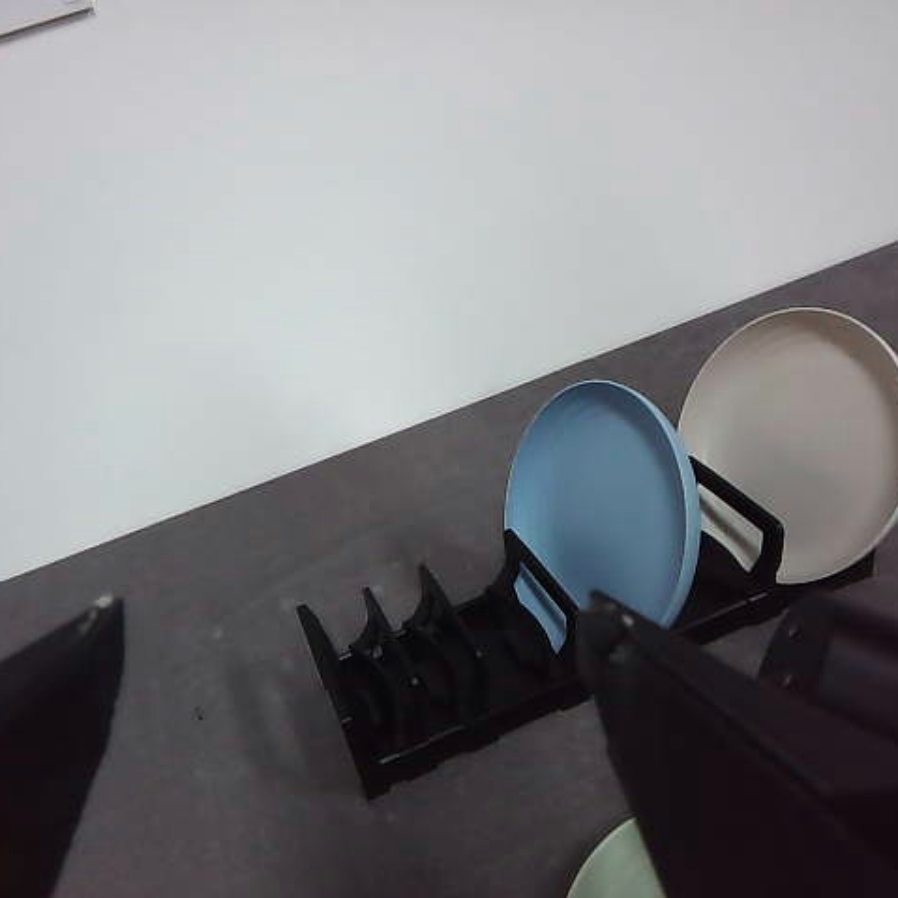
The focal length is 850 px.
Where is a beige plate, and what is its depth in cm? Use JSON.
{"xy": [808, 441], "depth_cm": 61.7}
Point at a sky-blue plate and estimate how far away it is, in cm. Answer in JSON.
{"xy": [602, 488], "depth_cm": 61.4}
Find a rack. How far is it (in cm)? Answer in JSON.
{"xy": [443, 677], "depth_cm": 62.0}
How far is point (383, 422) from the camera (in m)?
0.928
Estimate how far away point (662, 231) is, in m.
0.898
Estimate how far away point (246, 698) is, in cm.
67.3
